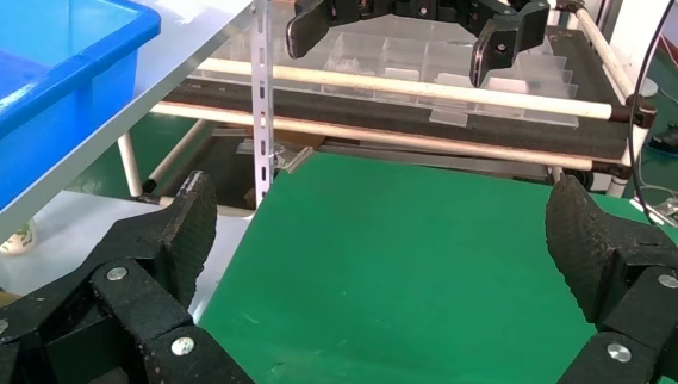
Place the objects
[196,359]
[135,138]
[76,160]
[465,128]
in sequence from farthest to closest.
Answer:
[135,138] > [465,128] > [76,160] > [196,359]

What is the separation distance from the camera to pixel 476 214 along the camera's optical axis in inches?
29.78

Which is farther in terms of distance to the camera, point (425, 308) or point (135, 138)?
point (135, 138)

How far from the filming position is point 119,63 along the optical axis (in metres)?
0.343

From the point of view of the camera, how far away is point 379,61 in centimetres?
115.3

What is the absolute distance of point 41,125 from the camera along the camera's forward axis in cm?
29.0

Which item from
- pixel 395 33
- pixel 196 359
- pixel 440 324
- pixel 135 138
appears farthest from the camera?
pixel 135 138

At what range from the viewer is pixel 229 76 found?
3.701ft

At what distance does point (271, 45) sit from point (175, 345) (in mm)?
626

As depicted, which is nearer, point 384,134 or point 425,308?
point 425,308

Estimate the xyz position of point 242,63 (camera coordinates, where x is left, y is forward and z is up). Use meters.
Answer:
(0.201, 1.077, 0.269)

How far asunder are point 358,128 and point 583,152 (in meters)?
0.439

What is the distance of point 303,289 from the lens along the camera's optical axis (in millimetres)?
629

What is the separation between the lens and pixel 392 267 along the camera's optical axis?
0.664m

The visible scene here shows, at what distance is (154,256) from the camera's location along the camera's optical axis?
0.117 metres

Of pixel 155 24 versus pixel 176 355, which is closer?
pixel 176 355

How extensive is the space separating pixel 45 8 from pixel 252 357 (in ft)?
1.221

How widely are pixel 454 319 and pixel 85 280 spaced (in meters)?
0.539

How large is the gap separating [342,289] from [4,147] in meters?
0.426

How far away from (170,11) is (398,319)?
0.421m

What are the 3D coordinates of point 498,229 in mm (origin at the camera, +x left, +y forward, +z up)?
(-227, 733, -53)

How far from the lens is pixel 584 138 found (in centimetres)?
98.1

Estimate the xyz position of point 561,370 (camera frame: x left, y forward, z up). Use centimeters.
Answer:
(-23.8, 55.4, -19.0)
